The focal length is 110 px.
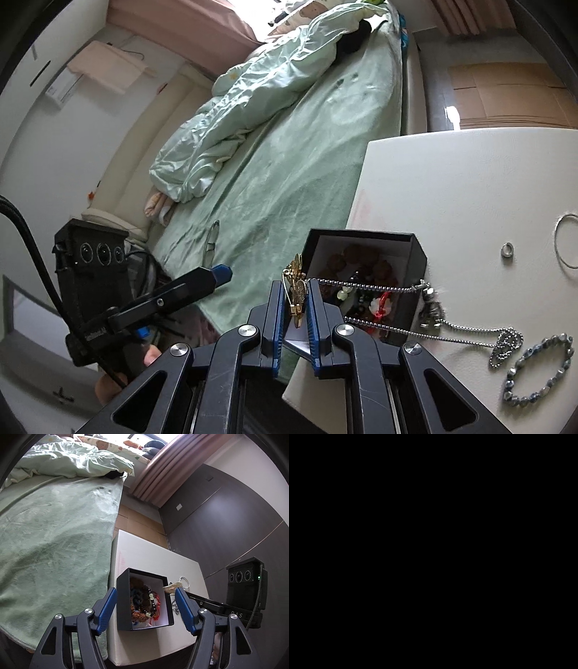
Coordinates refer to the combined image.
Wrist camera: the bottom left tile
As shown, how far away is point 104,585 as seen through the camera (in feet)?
0.745

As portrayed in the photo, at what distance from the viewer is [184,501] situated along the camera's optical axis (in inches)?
50.26

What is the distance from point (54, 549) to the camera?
0.600ft

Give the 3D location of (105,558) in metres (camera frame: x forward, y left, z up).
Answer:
(0.264, 0.098, 0.003)

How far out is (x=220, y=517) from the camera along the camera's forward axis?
0.805m

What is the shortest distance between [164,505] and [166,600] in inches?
70.17

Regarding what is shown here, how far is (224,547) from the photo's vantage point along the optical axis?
2.415 ft

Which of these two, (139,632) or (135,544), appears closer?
(139,632)

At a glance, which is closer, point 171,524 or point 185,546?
point 185,546

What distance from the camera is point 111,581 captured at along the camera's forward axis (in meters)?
0.249

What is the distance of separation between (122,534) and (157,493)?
59.67 inches

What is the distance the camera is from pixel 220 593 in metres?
0.673

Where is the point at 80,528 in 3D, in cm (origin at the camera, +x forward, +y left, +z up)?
(24.7, 17.0, 8.1)

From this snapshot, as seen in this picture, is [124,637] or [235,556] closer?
[124,637]

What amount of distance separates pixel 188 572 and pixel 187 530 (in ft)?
2.768

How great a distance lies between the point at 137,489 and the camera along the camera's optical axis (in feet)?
4.552

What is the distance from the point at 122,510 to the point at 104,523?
1.032m
